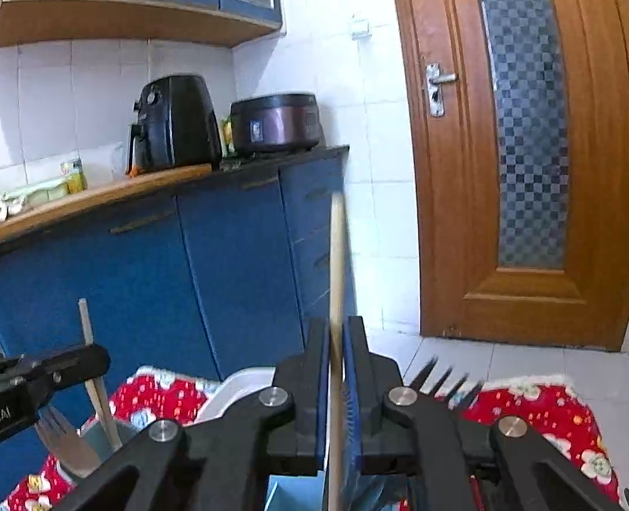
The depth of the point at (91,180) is 38.2 inches.
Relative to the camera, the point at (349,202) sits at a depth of 55.6 inches.
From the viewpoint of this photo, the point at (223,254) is 34.2 inches away.
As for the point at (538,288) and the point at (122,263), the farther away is the point at (538,288).
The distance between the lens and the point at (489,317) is 48.5 inches.
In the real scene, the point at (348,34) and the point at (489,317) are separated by 47.5 inches, point to point.
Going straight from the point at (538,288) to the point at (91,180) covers 61.8 inches.
